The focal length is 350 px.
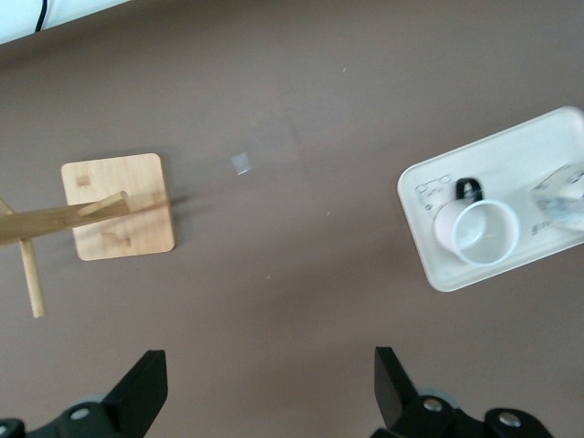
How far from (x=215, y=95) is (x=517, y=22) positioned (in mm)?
476

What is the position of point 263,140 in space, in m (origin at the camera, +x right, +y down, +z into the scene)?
(-0.050, -0.130, 0.561)

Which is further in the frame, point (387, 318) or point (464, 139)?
point (387, 318)

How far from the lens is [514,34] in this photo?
536mm

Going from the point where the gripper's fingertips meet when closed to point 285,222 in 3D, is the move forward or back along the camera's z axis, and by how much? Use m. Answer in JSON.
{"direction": "forward", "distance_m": 0.413}

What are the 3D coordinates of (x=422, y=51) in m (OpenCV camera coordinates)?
(0.196, -0.264, 0.541)

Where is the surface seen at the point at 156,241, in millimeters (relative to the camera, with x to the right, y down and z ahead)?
(-225, 30, 574)

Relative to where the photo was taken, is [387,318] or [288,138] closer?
[288,138]

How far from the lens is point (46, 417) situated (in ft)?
2.055

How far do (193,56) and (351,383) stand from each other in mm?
600

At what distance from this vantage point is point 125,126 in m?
0.559

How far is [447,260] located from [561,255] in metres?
0.191

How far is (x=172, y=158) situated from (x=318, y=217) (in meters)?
0.253

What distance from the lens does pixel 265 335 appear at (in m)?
0.603

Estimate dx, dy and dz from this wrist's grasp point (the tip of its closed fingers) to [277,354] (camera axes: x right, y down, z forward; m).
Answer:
(-0.019, 0.164, 0.443)

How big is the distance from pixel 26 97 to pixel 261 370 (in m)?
0.587

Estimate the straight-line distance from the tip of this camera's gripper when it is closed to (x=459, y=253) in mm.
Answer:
414

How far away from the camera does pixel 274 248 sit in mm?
583

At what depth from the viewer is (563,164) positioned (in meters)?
0.560

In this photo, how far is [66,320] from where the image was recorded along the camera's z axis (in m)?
0.604

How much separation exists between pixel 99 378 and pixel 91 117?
44.6cm

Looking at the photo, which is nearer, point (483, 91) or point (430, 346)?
point (483, 91)

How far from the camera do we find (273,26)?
0.538 metres

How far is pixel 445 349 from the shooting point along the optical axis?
1.981 feet

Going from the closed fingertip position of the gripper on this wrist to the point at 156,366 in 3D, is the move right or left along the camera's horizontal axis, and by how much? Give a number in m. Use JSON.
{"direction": "left", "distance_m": 0.045}
